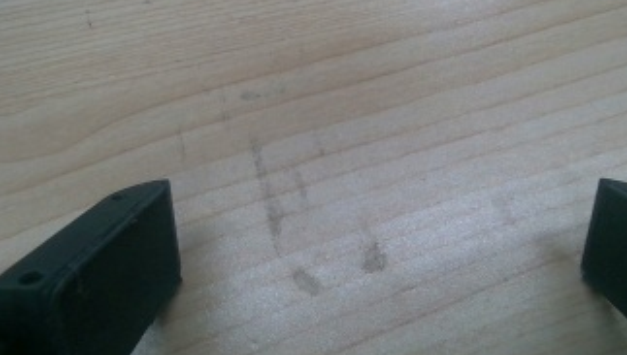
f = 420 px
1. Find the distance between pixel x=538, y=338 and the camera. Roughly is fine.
9 cm
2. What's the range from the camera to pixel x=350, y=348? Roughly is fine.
9 cm
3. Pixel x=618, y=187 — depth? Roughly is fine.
8 cm
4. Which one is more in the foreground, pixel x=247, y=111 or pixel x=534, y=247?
pixel x=534, y=247
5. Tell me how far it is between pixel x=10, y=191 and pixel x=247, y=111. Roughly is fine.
6 cm
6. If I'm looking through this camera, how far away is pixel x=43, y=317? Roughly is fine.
6 cm
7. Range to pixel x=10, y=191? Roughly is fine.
11 cm
